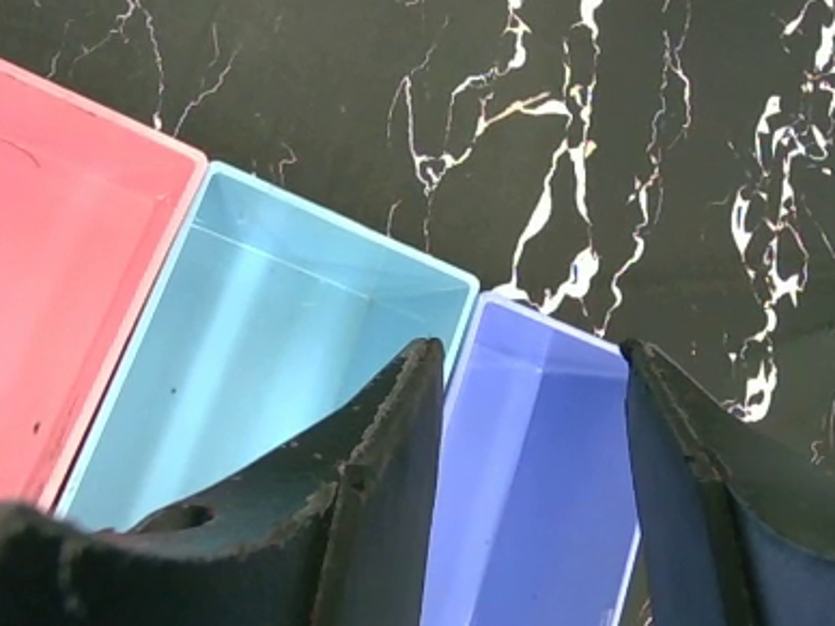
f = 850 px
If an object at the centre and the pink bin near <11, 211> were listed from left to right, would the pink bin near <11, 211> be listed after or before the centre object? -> before
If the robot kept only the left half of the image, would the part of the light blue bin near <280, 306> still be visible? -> yes
